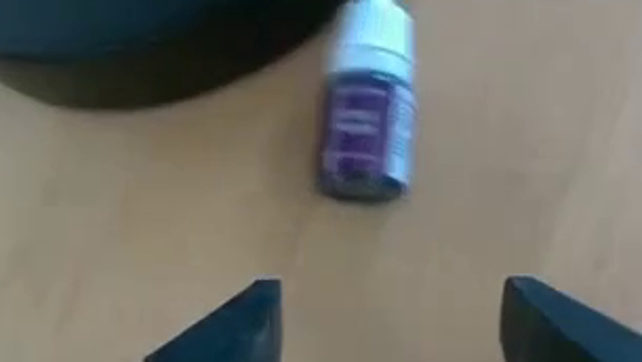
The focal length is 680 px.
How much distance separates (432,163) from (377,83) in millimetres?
22

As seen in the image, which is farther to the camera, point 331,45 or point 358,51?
point 331,45

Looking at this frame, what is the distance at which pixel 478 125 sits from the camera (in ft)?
0.468

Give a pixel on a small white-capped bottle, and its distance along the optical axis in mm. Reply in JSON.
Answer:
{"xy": [367, 118], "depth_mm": 130}

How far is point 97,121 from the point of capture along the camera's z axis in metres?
0.166

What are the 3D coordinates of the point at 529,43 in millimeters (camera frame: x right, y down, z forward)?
(44, -29, 145)

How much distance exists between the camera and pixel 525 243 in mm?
133

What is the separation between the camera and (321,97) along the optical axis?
0.154m

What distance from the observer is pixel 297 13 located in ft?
0.487

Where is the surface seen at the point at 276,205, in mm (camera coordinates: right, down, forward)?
(-10, 5, 148)

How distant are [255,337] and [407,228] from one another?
6.2cm

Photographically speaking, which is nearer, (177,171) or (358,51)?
(358,51)

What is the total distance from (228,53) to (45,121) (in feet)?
0.182

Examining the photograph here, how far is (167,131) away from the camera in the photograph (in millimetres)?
161

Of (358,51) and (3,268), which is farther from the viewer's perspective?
(3,268)

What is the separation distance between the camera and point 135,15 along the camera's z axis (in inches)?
5.46

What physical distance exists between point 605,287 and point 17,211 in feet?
0.434

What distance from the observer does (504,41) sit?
0.147 m
